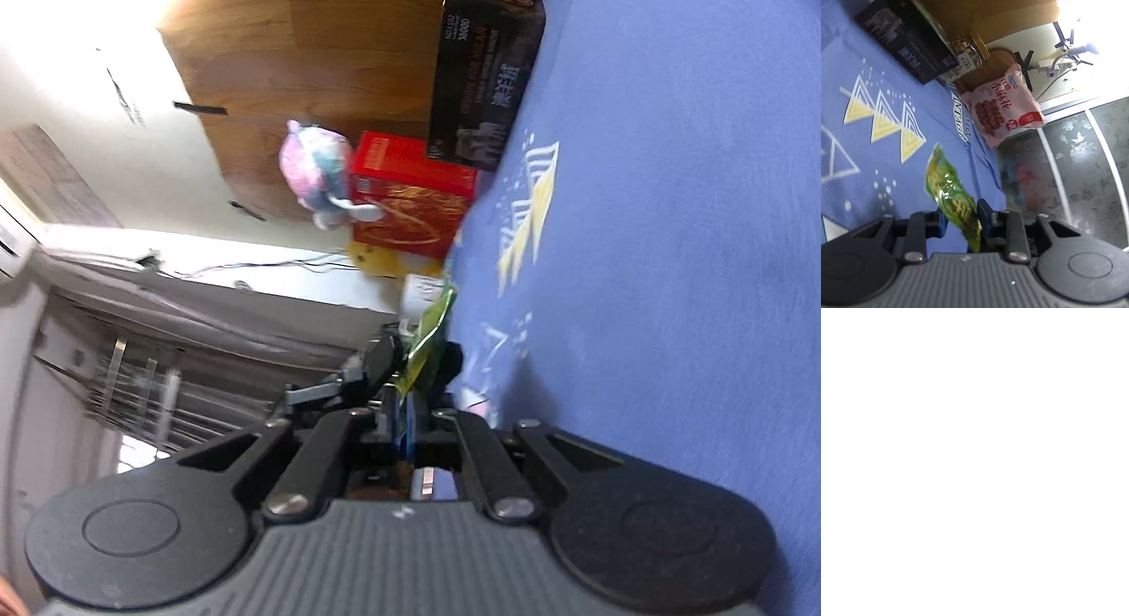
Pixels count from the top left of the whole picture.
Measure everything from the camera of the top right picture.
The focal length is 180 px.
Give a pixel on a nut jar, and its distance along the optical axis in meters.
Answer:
[968, 55], 0.378 meters

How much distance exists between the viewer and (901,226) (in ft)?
0.278

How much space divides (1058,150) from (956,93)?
1.638ft

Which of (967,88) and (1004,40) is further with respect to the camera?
(967,88)

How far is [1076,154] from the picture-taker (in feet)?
2.232

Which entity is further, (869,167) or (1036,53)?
(1036,53)

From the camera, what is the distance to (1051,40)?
450mm

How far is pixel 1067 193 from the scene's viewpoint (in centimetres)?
64.8

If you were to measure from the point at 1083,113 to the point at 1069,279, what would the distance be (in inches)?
33.69

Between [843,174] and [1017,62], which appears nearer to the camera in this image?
[843,174]

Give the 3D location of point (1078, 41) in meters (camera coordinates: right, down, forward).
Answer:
(0.366, -0.395, 0.440)

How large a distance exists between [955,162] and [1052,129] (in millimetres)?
599

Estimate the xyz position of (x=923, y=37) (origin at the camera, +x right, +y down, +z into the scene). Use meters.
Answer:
(-0.079, -0.188, 0.229)

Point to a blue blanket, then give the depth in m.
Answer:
(831,78), 0.111 m

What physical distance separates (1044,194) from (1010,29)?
62.5 centimetres

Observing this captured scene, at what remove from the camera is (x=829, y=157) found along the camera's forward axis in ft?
0.319

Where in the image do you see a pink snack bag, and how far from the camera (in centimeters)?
(1007, 106), 53.5 centimeters

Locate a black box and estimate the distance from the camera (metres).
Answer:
[912, 45], 0.234 metres

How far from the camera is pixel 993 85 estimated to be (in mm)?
529

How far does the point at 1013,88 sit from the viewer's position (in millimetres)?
516

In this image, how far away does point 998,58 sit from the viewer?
0.485 meters
